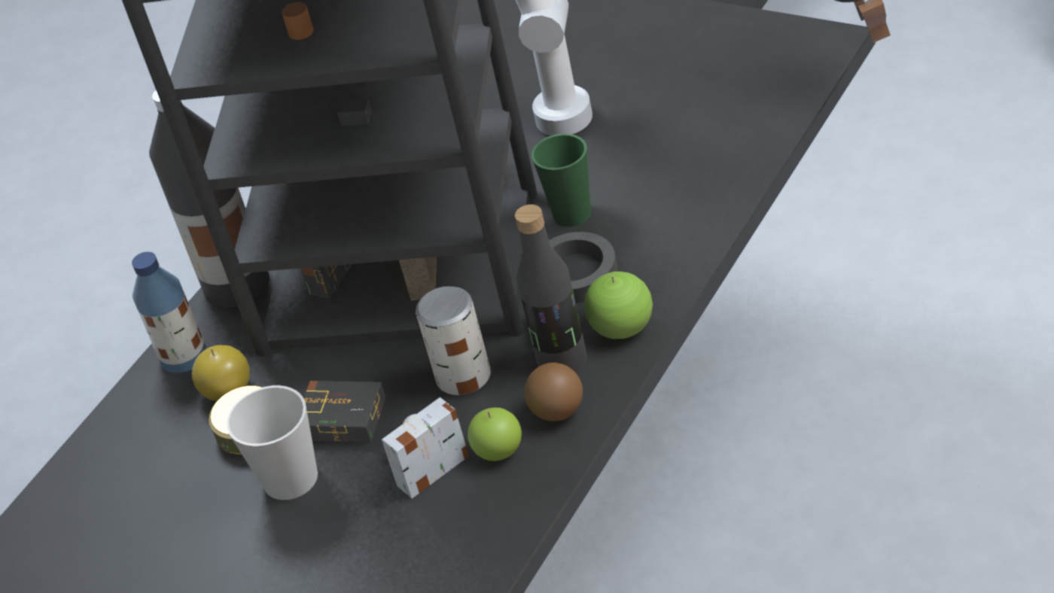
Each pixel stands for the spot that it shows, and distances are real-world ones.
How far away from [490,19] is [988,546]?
113.5cm

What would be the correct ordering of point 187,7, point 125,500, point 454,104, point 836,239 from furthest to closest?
point 187,7
point 836,239
point 125,500
point 454,104

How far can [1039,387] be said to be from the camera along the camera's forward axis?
3.080m

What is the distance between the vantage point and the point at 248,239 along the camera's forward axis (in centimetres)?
235.0

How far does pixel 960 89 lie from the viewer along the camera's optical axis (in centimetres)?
365.1

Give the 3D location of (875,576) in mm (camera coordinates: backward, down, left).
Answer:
(-2868, 411, -513)

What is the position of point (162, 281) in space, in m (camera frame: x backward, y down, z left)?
(-2.340, -0.018, 0.437)

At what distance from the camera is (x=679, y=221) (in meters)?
2.460

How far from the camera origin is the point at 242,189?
12.511 ft

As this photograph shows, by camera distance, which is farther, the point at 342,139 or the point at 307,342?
the point at 307,342

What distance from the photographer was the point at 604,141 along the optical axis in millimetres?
2604

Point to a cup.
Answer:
[275, 439]

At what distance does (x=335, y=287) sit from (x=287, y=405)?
0.270 metres

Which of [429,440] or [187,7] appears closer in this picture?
[429,440]

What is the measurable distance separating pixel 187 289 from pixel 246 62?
4.977 feet

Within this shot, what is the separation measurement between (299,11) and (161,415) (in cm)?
54.0

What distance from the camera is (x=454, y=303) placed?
2.239 m

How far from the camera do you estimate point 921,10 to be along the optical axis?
3850 millimetres
